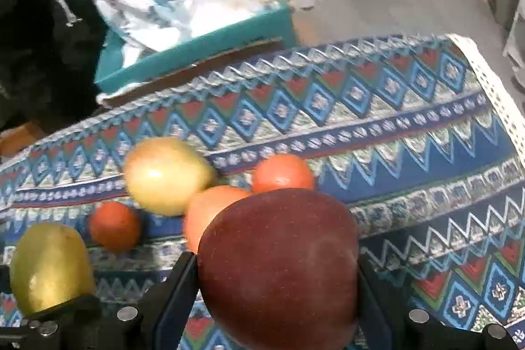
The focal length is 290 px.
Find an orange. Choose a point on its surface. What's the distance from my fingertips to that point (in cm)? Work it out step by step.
Where the fingertips would meet: pixel (274, 265), depth ≈ 12.9 cm
Orange: pixel (278, 172), depth ≈ 19.9 cm
Ahead = object depth - fingertip depth = 19.9 - 12.9 = 7.0 cm
Right of the fingertips ≈ 0.3 cm
Down from the fingertips ≈ -4.6 cm
Distance = √(ahead² + right² + down²) = √(7.0² + 0.3² + (-4.6)²) = 8.4 cm
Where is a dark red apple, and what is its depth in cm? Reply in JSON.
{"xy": [278, 254], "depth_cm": 9.3}
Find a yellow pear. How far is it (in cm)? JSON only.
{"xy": [51, 270], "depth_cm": 12.3}
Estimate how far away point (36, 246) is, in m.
0.126
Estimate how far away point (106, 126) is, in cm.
28.9
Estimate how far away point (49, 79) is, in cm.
48.3
